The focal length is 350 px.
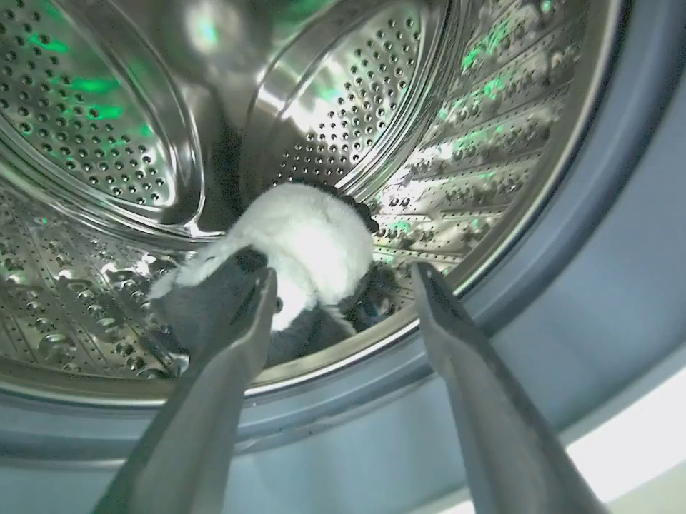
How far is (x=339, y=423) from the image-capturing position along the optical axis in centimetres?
17.7

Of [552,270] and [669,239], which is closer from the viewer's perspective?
[669,239]

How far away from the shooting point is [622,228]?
0.13 meters

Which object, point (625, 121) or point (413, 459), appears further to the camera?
point (413, 459)

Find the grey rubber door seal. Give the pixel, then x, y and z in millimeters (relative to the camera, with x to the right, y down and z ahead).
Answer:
[617, 235], at (104, -8, 131)

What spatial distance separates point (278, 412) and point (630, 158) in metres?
0.19

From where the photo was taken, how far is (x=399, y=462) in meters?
0.16

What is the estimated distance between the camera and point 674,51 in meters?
0.10

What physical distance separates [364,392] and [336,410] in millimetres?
17

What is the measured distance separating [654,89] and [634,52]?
0.048 feet

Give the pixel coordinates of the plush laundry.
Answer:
(305, 247)

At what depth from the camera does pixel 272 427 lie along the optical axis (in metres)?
0.18

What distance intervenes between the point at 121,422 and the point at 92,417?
0.043 feet

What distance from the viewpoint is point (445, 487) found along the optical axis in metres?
0.15

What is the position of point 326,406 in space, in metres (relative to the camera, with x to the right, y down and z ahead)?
(-0.009, 0.080, 0.184)

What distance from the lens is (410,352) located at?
0.19m

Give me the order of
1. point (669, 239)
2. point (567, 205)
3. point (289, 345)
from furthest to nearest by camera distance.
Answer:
point (289, 345) → point (567, 205) → point (669, 239)

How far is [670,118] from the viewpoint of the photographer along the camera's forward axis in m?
0.11

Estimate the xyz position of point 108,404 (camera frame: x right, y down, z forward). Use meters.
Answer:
(-0.112, 0.071, 0.163)
